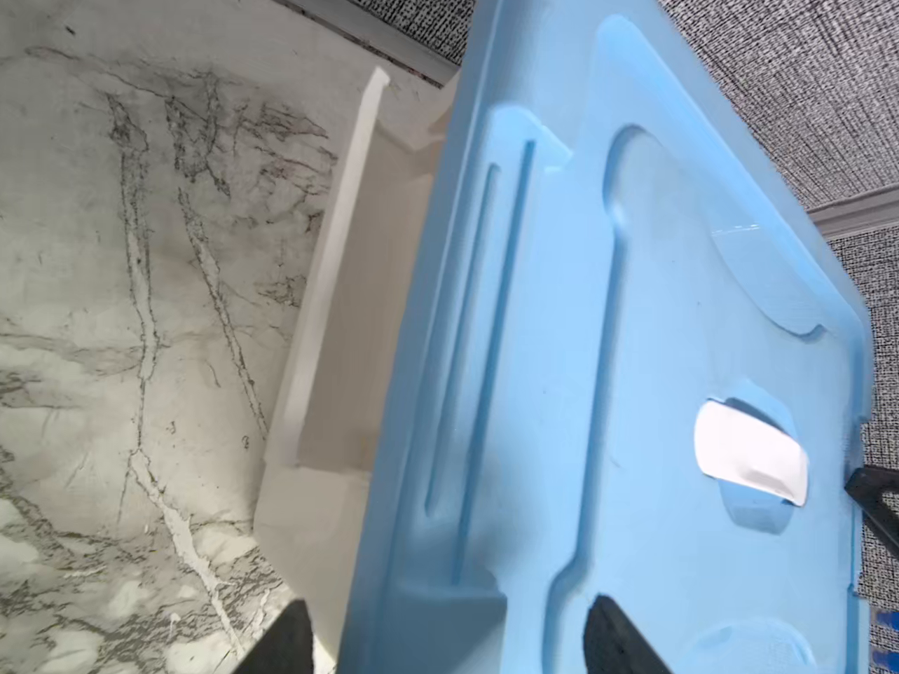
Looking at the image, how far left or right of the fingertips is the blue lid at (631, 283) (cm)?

Just about 5.6 centimeters to the right.

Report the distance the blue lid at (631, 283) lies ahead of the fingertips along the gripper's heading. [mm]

That'd be 71 millimeters.

